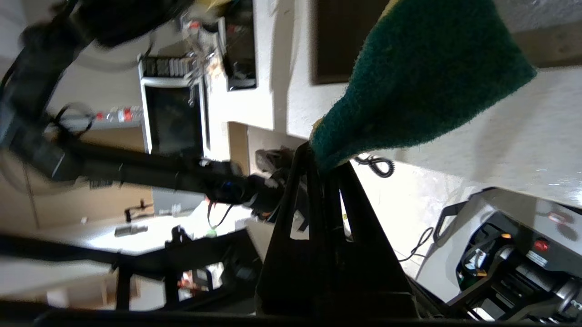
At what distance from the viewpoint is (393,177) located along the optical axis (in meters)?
1.571

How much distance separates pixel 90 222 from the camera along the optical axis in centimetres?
315.3

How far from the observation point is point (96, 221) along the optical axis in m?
3.174

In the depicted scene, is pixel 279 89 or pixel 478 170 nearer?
pixel 478 170

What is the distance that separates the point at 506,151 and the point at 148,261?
0.363 metres

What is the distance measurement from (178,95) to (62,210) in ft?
8.446

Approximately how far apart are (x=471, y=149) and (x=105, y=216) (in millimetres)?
3712

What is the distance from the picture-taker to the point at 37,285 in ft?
8.680

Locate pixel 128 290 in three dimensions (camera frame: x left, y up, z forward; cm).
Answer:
(16.0, -12.5, 28.7)

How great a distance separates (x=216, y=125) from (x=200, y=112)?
128 millimetres

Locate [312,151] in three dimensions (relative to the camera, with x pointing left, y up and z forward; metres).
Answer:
(-0.007, 0.004, 0.100)

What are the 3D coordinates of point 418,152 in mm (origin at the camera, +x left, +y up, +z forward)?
(-145, 13, 337)

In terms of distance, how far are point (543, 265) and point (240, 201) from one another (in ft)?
2.683

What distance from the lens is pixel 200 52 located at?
1.244 m

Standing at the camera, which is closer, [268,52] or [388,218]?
[268,52]

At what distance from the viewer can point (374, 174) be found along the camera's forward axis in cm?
170.1

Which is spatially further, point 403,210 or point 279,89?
point 403,210

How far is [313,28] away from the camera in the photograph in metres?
0.521

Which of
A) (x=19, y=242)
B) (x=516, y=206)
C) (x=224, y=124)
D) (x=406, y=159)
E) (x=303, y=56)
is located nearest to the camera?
(x=19, y=242)

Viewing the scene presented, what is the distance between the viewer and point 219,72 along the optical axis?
1119mm

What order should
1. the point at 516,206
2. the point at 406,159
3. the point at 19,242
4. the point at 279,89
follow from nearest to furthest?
the point at 19,242, the point at 406,159, the point at 279,89, the point at 516,206

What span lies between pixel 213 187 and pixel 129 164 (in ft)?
0.535

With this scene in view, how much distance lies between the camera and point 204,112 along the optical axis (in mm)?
1466
